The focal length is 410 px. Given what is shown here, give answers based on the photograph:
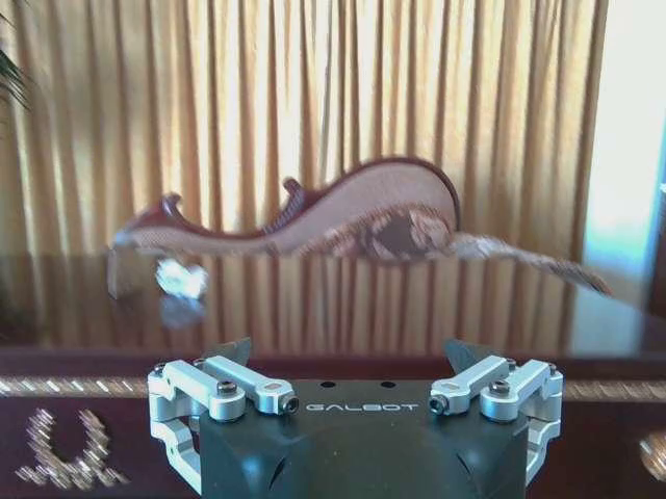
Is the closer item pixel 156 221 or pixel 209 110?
pixel 156 221

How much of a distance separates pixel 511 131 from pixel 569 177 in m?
0.460

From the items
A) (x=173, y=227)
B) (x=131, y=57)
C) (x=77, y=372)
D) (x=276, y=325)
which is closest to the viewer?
(x=77, y=372)

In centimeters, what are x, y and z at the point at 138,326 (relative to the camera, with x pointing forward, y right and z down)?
(40.9, -19.1, 7.6)

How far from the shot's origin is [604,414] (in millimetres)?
358

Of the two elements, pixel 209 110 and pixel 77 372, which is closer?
pixel 77 372

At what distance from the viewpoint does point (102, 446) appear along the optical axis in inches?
14.33

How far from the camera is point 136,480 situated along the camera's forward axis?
1.216ft

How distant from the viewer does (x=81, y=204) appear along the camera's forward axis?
2.418 metres

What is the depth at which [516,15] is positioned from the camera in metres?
2.323

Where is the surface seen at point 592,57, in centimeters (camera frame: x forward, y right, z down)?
(235.3, 153.5, -113.4)

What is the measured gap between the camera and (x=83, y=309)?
0.454 m

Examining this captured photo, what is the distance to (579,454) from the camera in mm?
367

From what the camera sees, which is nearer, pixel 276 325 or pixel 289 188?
pixel 276 325

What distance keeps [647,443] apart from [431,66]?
237.8 cm

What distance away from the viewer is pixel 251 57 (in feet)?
7.568

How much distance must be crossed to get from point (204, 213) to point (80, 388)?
2189 millimetres

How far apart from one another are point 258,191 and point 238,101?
0.525 meters

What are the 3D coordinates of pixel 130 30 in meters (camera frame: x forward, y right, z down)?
(2.265, -1.112, -1.245)

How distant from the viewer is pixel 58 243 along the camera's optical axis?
96.09 inches

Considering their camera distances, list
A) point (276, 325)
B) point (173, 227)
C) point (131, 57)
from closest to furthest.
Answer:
point (276, 325) < point (173, 227) < point (131, 57)

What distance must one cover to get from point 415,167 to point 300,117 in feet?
2.668

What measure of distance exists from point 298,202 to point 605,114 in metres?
1.560
